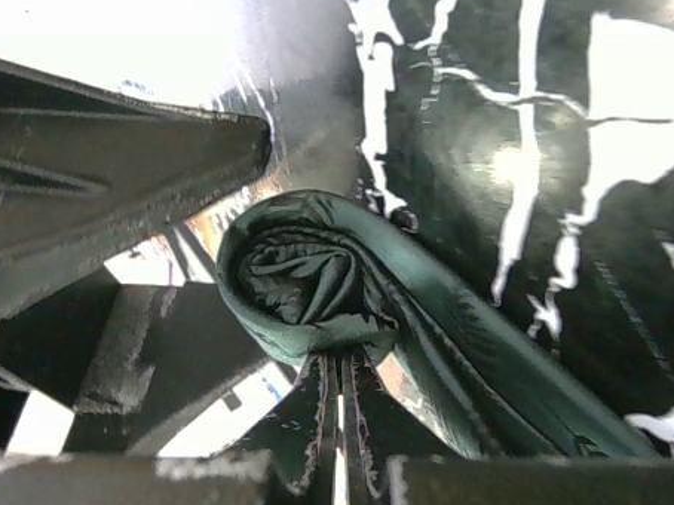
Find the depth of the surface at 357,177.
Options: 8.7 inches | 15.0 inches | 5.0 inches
5.0 inches
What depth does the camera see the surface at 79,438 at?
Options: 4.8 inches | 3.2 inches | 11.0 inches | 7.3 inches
7.3 inches
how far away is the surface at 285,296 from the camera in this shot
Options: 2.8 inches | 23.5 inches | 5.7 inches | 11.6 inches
5.7 inches
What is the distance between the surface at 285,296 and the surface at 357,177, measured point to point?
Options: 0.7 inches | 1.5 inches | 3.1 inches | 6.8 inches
1.5 inches
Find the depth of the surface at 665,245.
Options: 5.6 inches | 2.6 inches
2.6 inches
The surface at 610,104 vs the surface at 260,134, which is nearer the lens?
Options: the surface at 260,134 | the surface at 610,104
the surface at 610,104
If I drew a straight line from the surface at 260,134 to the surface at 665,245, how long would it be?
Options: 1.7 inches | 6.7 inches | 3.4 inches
3.4 inches
